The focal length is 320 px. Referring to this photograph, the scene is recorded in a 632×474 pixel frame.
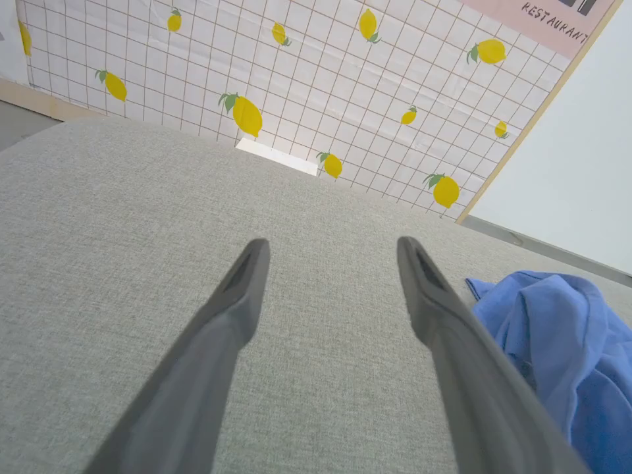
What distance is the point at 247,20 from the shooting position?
2.304 feet

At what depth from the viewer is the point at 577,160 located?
40.42 inches

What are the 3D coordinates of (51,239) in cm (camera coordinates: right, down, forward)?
(-16.7, 0.1, 20.2)

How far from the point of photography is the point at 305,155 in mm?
895

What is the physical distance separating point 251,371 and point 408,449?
0.308 feet

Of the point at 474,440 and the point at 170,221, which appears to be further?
the point at 170,221

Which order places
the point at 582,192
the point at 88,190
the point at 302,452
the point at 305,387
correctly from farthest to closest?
the point at 582,192
the point at 88,190
the point at 305,387
the point at 302,452

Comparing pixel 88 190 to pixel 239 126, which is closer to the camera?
pixel 88 190

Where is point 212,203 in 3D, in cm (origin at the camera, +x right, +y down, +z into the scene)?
(-8.9, -3.0, 28.0)

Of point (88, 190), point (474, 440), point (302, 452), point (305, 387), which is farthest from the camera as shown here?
point (88, 190)

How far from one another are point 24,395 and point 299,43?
783mm

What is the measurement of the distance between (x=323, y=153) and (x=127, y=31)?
54.9 cm

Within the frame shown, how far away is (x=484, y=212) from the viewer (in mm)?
1173

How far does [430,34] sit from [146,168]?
69.2 centimetres

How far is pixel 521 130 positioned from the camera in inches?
31.75

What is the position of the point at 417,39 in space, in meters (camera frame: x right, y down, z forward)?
(0.227, -0.442, 0.703)

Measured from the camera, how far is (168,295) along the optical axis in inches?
7.81

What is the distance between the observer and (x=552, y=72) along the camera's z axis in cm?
72.0

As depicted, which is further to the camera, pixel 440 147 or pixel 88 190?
pixel 440 147

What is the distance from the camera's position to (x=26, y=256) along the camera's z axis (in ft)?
0.616

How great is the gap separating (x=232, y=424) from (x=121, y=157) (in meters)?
0.252

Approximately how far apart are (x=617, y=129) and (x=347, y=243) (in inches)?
46.43

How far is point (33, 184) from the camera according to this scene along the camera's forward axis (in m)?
0.234
